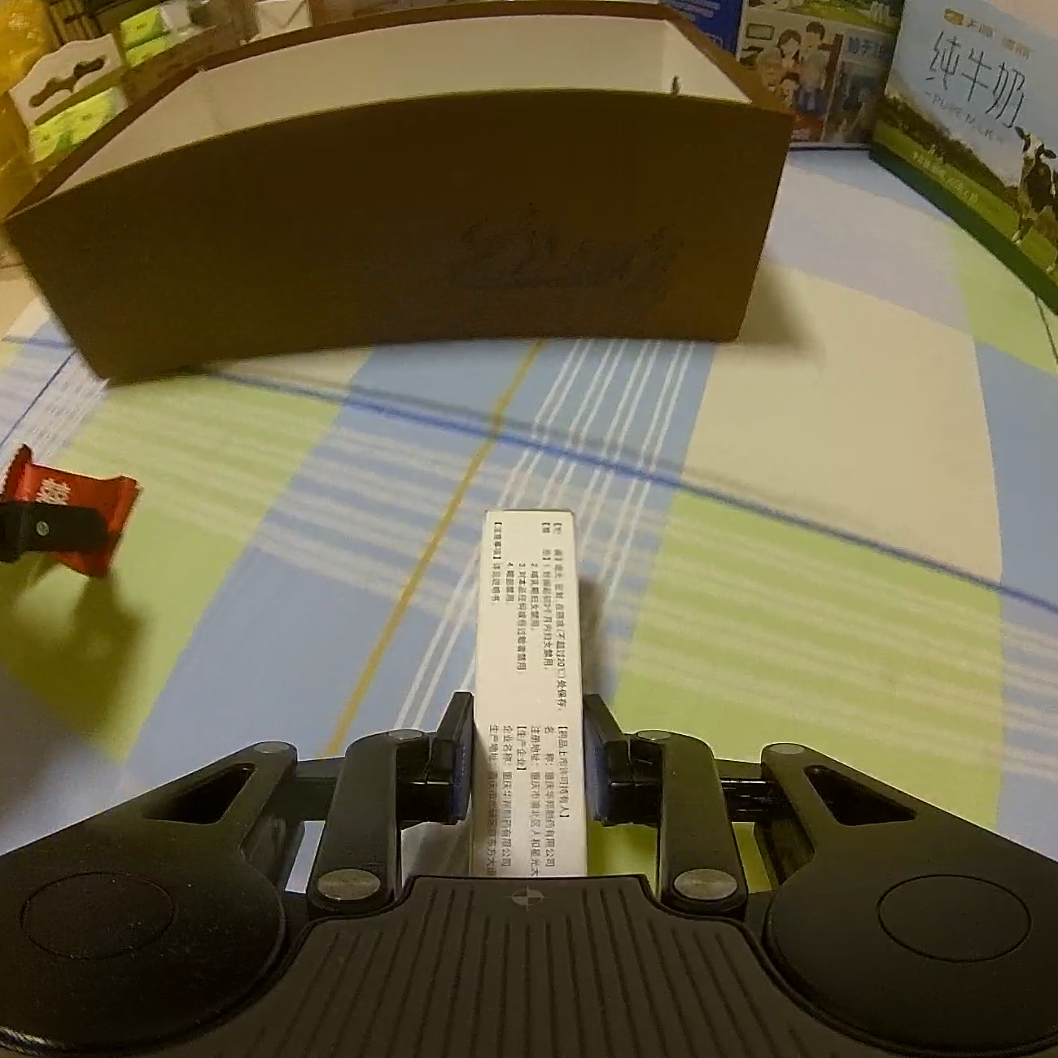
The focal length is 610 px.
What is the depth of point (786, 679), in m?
0.184
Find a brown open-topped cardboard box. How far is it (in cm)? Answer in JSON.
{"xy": [397, 236], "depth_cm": 21.0}
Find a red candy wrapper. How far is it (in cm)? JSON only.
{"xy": [81, 488], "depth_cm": 20.6}
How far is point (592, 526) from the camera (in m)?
0.215
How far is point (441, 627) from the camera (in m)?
0.198
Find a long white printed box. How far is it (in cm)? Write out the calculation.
Location: (529, 636)
Edge pixels: (474, 693), (583, 693)
Size in pixels = 583 − 474 = 109 px
Actual size ≈ 2.2 cm
Depth = focal length × actual size / size in pixels = 610 × 2.2 / 109 = 12.3 cm
